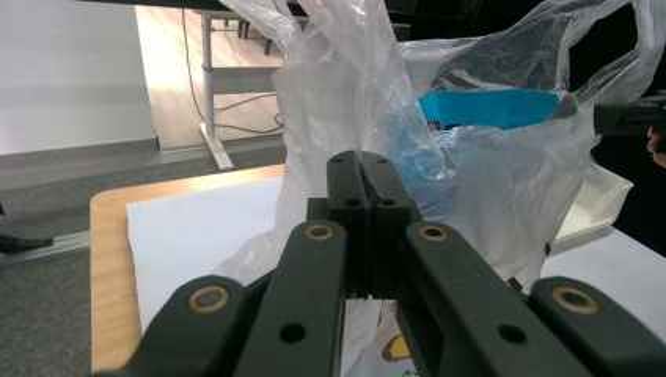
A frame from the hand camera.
the spot at 46,21 depth value (cm) ... 122.2
camera-to-spot at 36,274 distance (cm) ... 104.5
the spot at 77,245 depth from viewpoint (cm) ... 115.5
